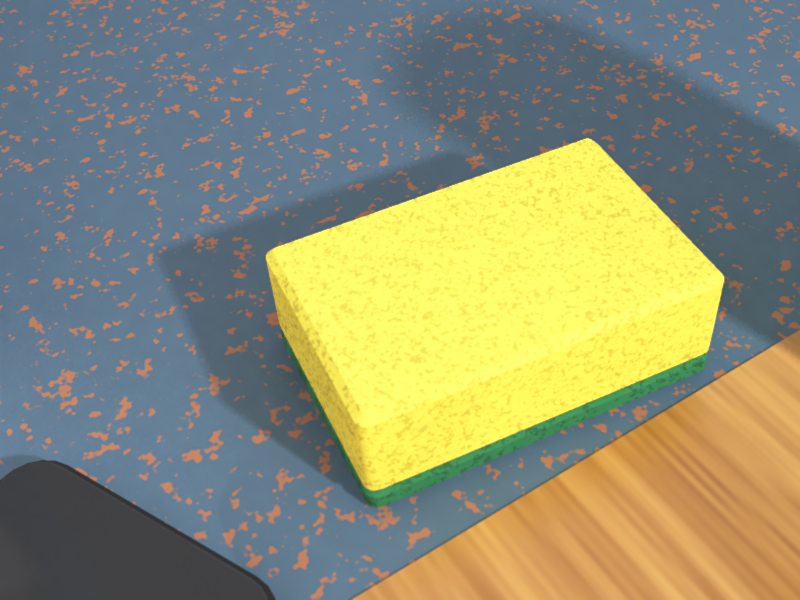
what is distance of the spot at (338, 206) to the camera
A) 18.0 centimeters
B) 5.6 centimeters
C) 32.3 centimeters
D) 10.1 centimeters
C) 32.3 centimeters
Please report the distance between the lens and the spot at (642, 256).
A) 25.4 centimeters
B) 35.6 centimeters
C) 70.1 centimeters
D) 50.0 centimeters
A) 25.4 centimeters
Compare the depth of the spot at (683, 219) and the sponge @ (490, 316). Which is farther?
A) the spot at (683, 219)
B) the sponge @ (490, 316)
A) the spot at (683, 219)
So how far away from us is the spot at (524, 329) in this picture?
A) 37.3 centimeters
B) 24.1 centimeters
C) 57.7 centimeters
B) 24.1 centimeters
distance the spot at (386, 474) and the spot at (642, 256)
A) 7.7 centimeters
B) 15.8 centimeters
A) 7.7 centimeters
How far is it from the spot at (589, 330) over to the sponge @ (490, 316)?
A) 8.2 centimeters
B) 3.4 centimeters
C) 5.3 centimeters
D) 2.2 centimeters
D) 2.2 centimeters
Compute the depth of the spot at (386, 474) in camera coordinates.
A) 12.4 centimeters
B) 24.2 centimeters
B) 24.2 centimeters
